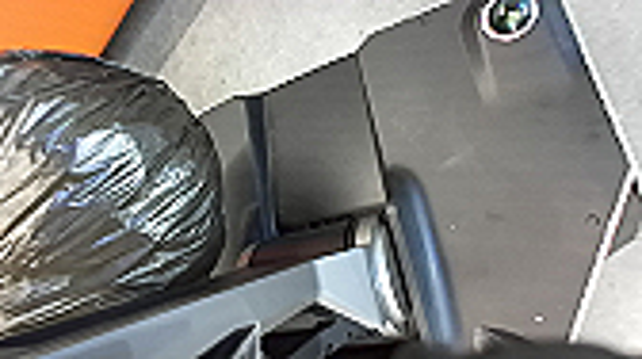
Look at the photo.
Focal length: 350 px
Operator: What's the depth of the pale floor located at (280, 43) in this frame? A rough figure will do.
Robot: 84 centimeters
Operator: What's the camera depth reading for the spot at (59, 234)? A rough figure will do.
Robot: 24 centimeters
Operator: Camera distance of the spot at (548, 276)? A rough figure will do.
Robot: 33 centimeters
